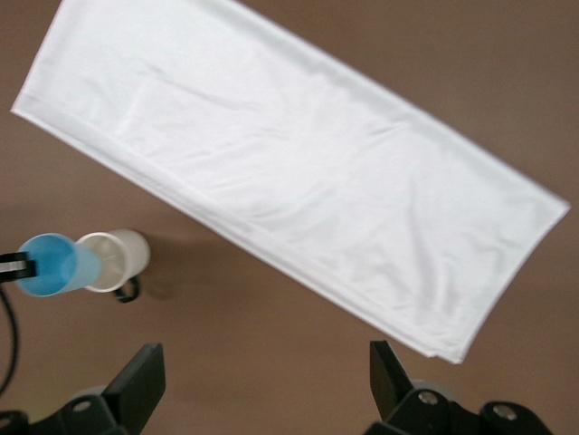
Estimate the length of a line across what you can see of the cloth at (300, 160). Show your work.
Physical span ≈ 91.1 cm
Edges: (55, 15), (508, 284)
Apparent span = √((508 − 55)² + (284 − 15)²) = 527 px
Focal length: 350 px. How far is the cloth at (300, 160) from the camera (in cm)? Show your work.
Depth = focal length × physical span ÷ apparent span = 350 × 91.1 ÷ 527 = 60.5 cm
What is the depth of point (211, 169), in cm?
60.9
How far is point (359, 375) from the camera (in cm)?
63.6
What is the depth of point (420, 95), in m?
0.589
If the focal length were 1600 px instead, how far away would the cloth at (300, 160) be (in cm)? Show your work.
Depth = focal length × physical span ÷ apparent span = 1600 × 91.1 ÷ 527 = 276.6 cm
